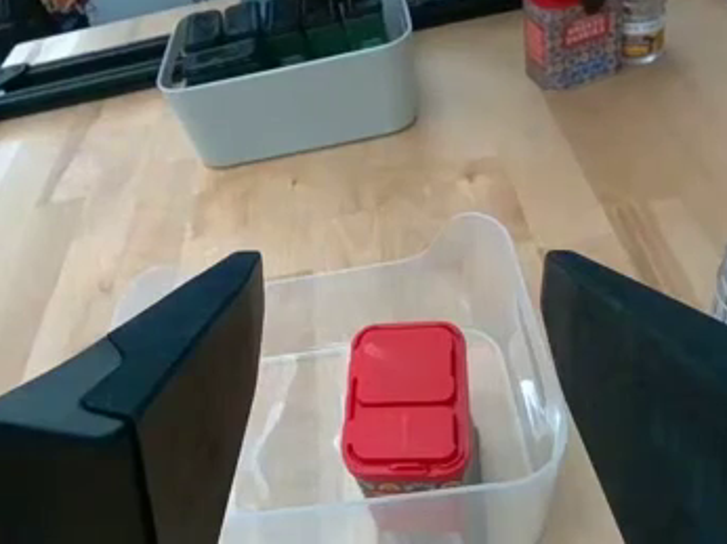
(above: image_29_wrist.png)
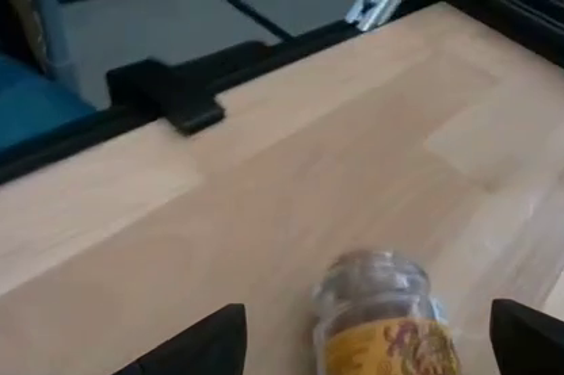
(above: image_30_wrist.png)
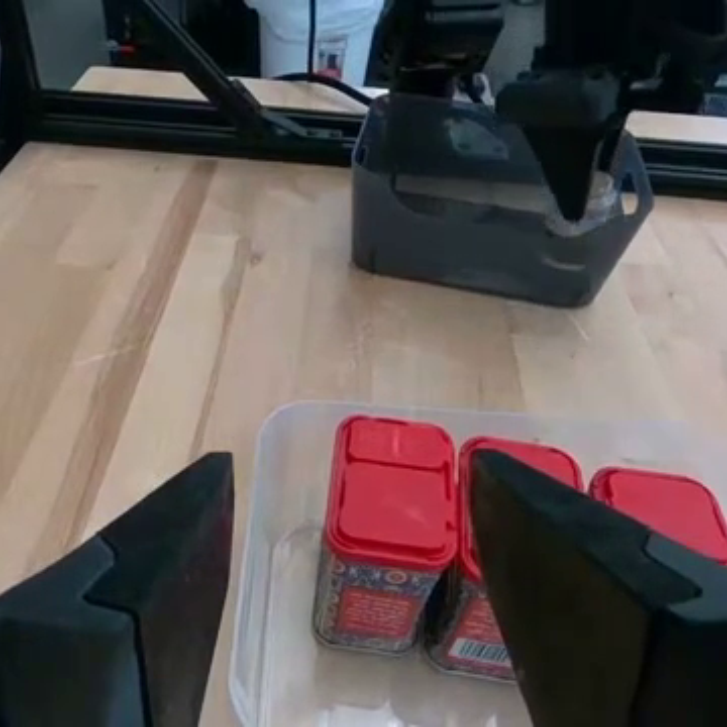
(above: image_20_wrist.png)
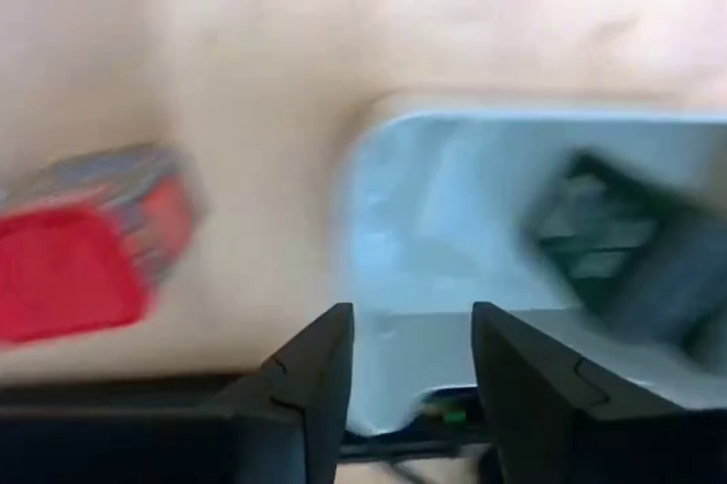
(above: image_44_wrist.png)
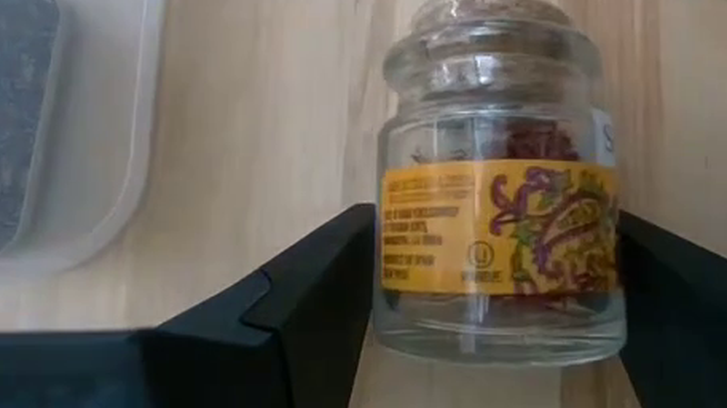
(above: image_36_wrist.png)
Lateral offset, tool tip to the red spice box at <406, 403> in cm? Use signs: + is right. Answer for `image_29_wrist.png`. +1.7
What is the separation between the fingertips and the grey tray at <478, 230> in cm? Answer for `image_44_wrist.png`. 14.2
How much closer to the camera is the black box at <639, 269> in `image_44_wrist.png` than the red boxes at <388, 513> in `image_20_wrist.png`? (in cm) 6.2
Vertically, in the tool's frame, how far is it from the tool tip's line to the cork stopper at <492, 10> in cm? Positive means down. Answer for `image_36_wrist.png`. -4.6
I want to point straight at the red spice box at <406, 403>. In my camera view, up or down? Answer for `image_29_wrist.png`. down
